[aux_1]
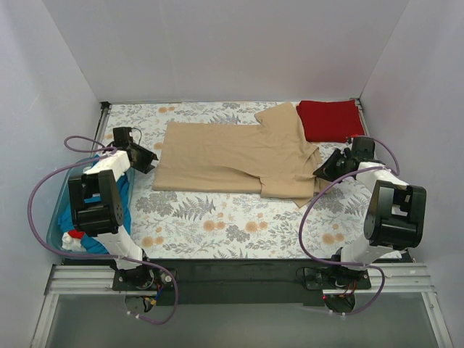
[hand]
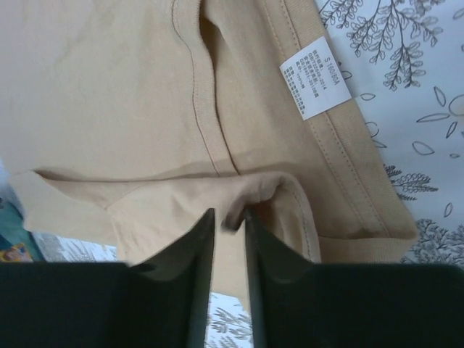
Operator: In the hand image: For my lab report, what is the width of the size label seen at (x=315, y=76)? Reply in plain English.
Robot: The size label seen at (x=315, y=76) is roughly 0.027 m across.
